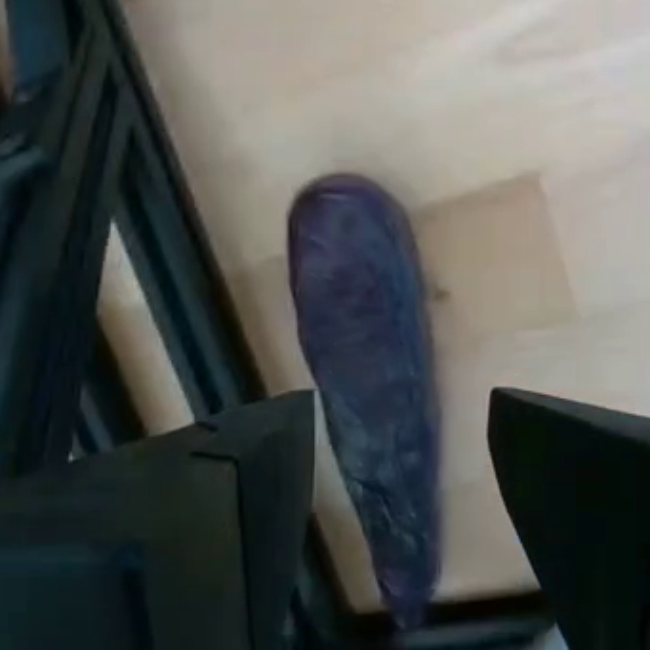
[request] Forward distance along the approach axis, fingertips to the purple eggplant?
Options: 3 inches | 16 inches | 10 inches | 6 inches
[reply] 3 inches
